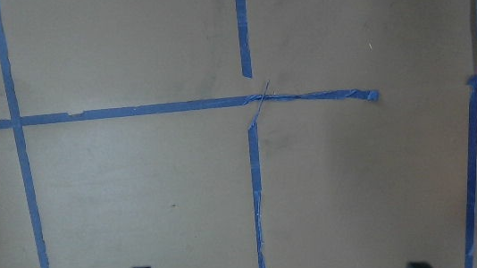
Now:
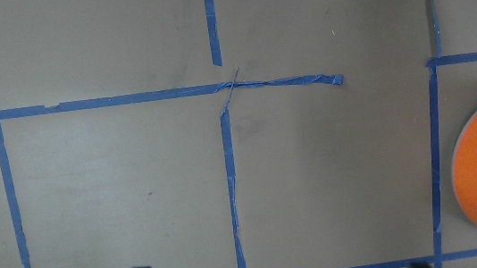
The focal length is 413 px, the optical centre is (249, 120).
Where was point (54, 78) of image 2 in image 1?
[78, 85]
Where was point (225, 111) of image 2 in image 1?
[253, 124]
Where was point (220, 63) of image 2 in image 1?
[250, 75]
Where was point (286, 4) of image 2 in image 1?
[322, 15]
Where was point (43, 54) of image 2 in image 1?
[68, 60]
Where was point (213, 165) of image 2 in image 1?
[239, 179]
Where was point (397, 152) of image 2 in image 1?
[432, 172]
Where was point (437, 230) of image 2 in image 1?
[469, 254]
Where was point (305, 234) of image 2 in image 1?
[331, 253]
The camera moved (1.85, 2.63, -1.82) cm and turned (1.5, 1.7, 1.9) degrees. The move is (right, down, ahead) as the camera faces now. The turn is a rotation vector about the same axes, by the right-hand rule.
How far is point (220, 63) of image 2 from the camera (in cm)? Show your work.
In image 1: (250, 75)
Lens distortion: small
With the camera's turn undone = (250, 75) rotated by (-1.5, -1.7, -1.9) degrees = (236, 86)
Shift in y = 86 - 63 = 23 px
Pixels from centre = 86 - 120 = -34 px
Depth = (focal length · move down - pixels from centre · move ahead) / shift = (413 · 2.63 - (-34) · (-1.82)) / 23 = (1086.19 - 61.88) / 23 = 1024.31 / 23 = 44.5 cm
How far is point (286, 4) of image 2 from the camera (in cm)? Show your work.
In image 1: (322, 15)
Lens distortion: small
With the camera's turn undone = (322, 15) rotated by (-1.5, -1.7, -1.9) degrees = (306, 25)
Shift in y = 25 - 4 = 21 px
Pixels from centre = 25 - 120 = -95 px
Depth = (focal length · move down - pixels from centre · move ahead) / shift = (413 · 2.63 - (-95) · (-1.82)) / 21 = (1086.19 - 172.9) / 21 = 913.29 / 21 = 43.5 cm
